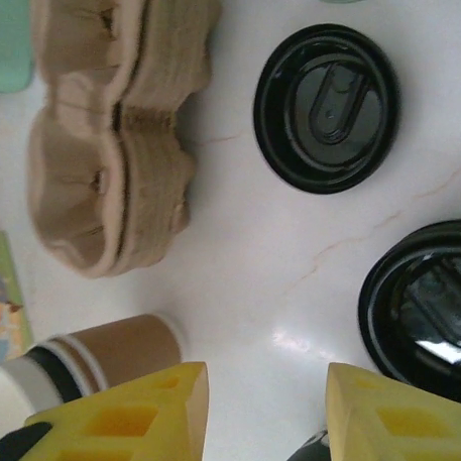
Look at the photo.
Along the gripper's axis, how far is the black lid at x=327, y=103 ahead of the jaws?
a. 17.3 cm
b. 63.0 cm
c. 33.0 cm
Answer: a
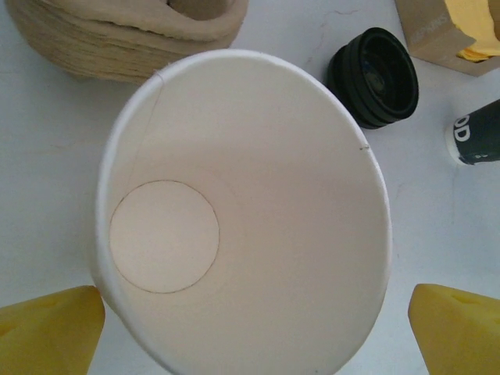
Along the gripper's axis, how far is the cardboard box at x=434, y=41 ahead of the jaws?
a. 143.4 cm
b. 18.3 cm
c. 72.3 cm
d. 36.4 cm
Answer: d
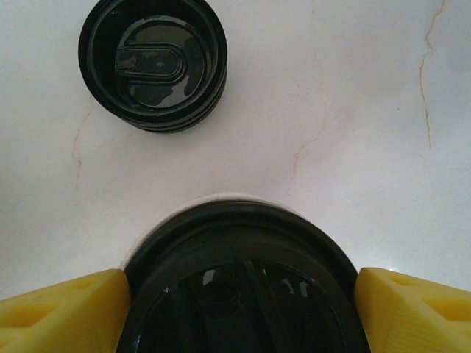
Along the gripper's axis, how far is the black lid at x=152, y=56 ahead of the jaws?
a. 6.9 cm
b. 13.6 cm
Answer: b
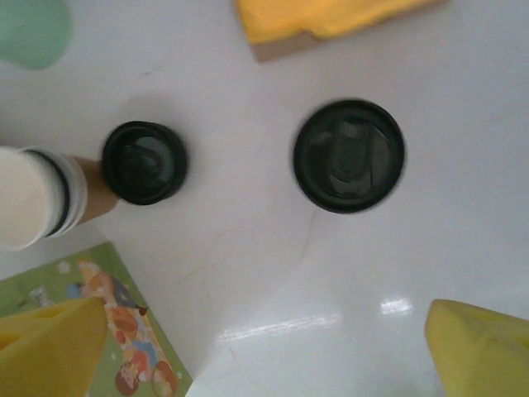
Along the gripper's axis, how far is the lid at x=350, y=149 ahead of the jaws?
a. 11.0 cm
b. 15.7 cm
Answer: b
